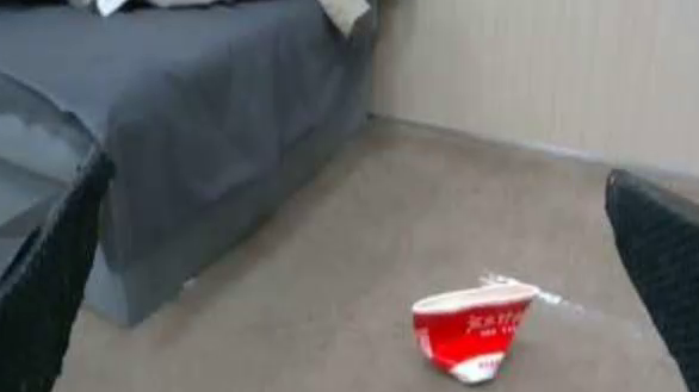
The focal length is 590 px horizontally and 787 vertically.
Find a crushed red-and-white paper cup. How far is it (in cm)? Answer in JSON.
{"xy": [471, 329], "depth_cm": 72.0}
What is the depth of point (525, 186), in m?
1.109
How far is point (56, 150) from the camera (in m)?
0.743
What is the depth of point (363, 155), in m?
1.247
